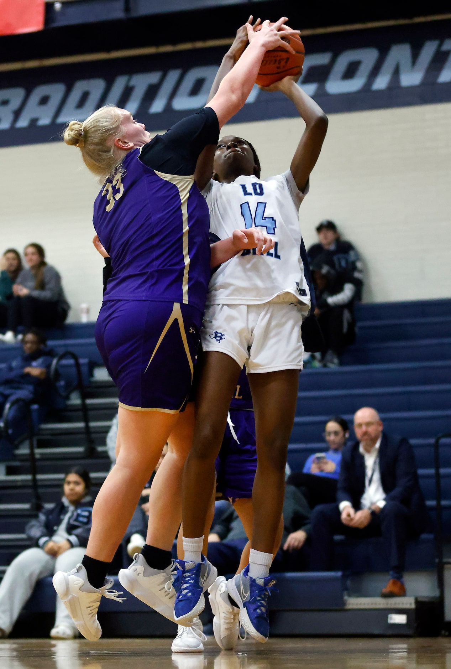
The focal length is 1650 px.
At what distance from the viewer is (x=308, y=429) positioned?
50.0 feet

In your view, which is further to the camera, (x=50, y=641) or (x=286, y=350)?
(x=50, y=641)

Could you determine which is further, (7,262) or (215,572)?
(7,262)

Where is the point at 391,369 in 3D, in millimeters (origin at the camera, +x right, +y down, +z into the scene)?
(1658, 351, 16565)

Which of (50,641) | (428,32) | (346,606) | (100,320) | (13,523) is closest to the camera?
(100,320)

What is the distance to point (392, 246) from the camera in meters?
19.7

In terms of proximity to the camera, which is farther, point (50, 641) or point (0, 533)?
point (0, 533)

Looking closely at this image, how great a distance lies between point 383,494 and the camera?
11.9 m

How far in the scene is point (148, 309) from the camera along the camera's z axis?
18.4ft

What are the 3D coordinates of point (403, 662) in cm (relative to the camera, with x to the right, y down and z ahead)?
(60, 110, 554)

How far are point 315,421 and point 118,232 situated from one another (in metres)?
9.52

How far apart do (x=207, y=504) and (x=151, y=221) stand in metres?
1.12

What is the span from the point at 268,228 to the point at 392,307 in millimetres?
12983

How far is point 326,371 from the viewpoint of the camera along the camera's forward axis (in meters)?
16.8

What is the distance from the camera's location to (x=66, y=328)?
20194mm

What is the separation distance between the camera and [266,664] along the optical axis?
556cm

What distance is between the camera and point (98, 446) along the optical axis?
1682 cm

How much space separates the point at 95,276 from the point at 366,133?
4.03 metres

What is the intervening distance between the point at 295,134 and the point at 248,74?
1419 centimetres

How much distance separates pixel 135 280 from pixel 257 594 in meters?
1.25

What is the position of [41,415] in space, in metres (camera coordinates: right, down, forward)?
(-1.94, 0.85, 17.45)

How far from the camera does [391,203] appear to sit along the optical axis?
65.1ft

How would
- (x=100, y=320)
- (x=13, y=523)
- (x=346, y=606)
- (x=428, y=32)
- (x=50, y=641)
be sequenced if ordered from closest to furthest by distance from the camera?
(x=100, y=320) < (x=50, y=641) < (x=346, y=606) < (x=13, y=523) < (x=428, y=32)
